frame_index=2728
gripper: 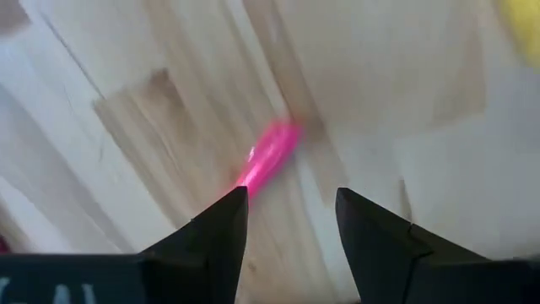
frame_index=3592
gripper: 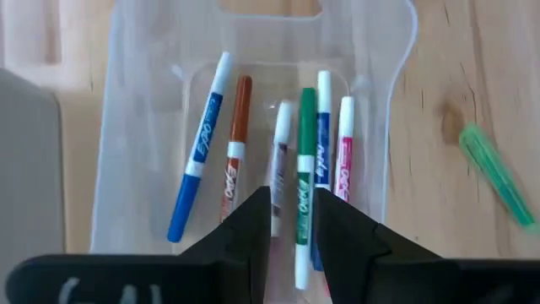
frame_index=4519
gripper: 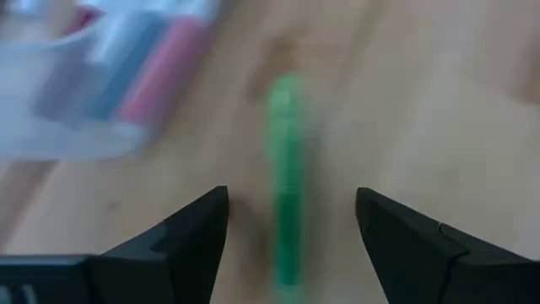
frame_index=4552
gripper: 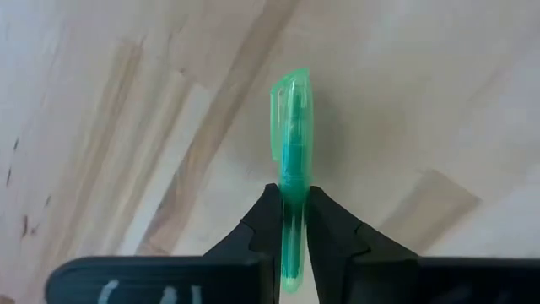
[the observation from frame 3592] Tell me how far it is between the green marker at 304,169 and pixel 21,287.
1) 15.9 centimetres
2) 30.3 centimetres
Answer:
1) 15.9 centimetres
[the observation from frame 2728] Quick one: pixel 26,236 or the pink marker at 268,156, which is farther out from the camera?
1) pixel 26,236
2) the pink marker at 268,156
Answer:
1) pixel 26,236
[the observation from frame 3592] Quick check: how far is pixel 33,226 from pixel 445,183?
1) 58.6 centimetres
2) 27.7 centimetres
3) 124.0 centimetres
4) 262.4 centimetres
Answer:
2) 27.7 centimetres
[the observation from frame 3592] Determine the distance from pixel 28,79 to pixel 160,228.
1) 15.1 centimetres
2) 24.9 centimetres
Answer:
1) 15.1 centimetres
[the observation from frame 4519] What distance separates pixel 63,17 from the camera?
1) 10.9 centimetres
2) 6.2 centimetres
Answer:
1) 10.9 centimetres
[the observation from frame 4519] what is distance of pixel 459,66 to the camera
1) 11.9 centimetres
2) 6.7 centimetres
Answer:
1) 11.9 centimetres
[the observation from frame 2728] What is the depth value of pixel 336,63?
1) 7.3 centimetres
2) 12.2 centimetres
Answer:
2) 12.2 centimetres
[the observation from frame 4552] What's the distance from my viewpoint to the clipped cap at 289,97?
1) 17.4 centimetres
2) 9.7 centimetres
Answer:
2) 9.7 centimetres
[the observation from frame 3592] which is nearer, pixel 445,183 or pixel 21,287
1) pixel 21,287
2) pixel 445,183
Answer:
1) pixel 21,287
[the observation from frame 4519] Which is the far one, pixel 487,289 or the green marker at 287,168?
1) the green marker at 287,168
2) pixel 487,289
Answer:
1) the green marker at 287,168
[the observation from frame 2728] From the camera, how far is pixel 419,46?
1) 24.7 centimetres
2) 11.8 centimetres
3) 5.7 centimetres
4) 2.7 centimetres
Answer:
2) 11.8 centimetres
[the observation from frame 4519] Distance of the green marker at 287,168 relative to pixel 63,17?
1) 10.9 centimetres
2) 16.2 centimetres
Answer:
1) 10.9 centimetres
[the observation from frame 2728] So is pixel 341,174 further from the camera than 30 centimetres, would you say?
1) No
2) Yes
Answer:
1) No
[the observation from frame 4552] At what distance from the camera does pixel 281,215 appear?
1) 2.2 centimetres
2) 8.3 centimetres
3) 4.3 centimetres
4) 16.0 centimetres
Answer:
2) 8.3 centimetres
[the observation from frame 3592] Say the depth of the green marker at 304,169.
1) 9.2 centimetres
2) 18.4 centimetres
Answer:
2) 18.4 centimetres
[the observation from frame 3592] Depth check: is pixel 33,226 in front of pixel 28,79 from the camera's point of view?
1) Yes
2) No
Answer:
1) Yes
